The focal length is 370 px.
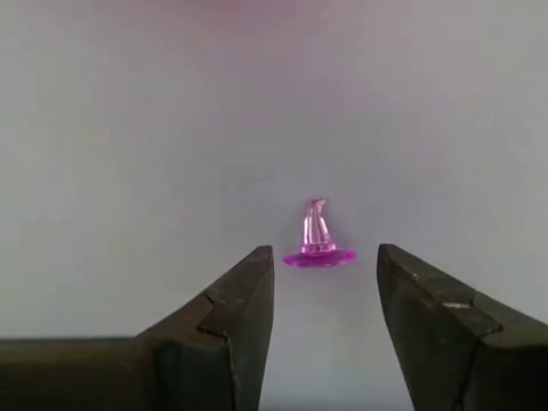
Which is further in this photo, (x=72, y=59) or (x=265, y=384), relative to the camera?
(x=265, y=384)

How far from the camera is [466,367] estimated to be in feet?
0.199

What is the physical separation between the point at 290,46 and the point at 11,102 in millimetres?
93

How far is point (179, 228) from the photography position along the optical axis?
132 millimetres

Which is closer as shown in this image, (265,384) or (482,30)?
(482,30)

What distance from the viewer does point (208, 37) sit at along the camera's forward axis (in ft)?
0.367

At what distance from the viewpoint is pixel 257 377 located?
82 millimetres

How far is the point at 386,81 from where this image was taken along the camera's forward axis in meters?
0.111

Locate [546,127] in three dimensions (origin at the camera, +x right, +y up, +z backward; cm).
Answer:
(8.5, 2.4, -11.0)

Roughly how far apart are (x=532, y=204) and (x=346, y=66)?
76 mm

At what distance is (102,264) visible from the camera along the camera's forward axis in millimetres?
140

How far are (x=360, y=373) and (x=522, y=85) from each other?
11.7 cm

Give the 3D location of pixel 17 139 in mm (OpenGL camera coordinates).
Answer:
(-87, 22, -128)

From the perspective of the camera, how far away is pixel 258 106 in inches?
4.60

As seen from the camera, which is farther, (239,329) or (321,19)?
(321,19)

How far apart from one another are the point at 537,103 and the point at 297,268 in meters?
0.093

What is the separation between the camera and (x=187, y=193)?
128 millimetres
